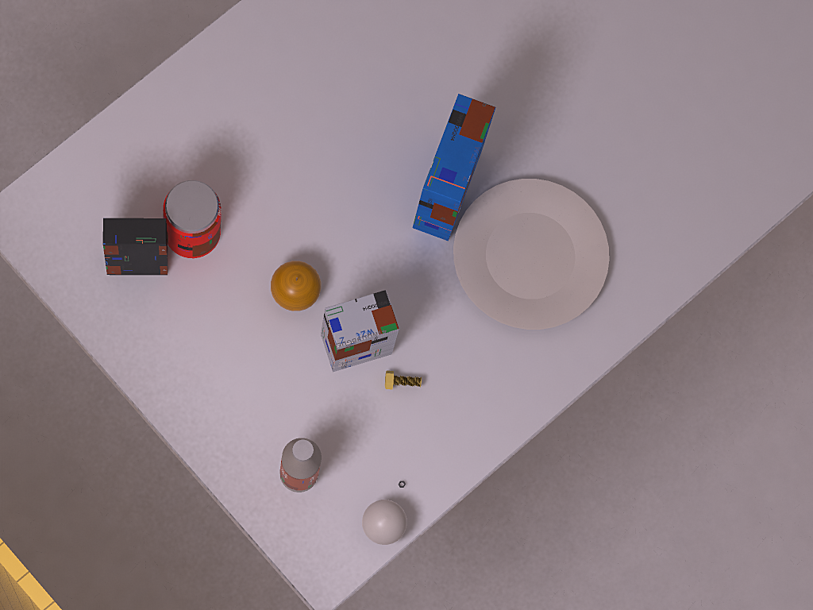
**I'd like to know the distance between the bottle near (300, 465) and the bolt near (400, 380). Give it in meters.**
Approximately 0.26 m.

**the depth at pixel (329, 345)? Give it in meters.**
4.05 m from the camera.

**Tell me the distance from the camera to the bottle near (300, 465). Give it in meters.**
Close to 3.92 m.

